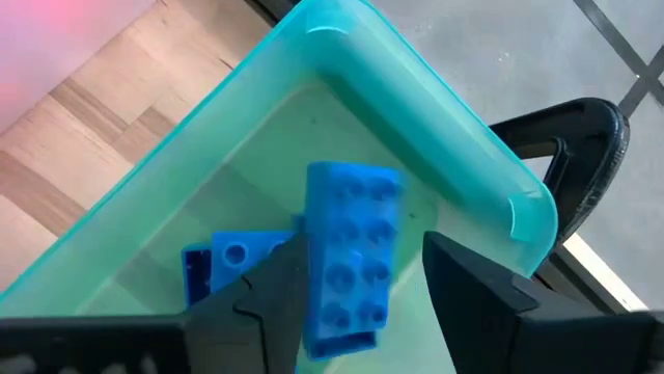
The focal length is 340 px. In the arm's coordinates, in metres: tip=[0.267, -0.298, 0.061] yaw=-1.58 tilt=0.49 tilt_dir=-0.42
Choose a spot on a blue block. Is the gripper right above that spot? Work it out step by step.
Blue block: at (353, 259)
Where the gripper would land: (362, 242)
Error right in the image ≈ -0.003 m
Error up in the image ≈ -0.006 m
Image right, in the arm's axes = (cos(yaw), sin(yaw)) = (cos(-1.58), sin(-1.58)) = (-0.009, -1.000)
Image up, in the arm's axes = (-sin(yaw), cos(yaw)) = (1.000, -0.009)
Move = error right * image right + error up * image up = -0.003 * (-0.009, -1.000) + (-0.006) * (1.000, -0.009) = (-0.006, 0.003) m
Goal = tip + move = (0.267, -0.298) + (-0.006, 0.003) = (0.261, -0.295) m
Distance to move = sqrt((-0.006)^2 + 0.003^2) = 0.007 m
Lined up (within 0.02 m)? 0.007 < 0.02, so yes
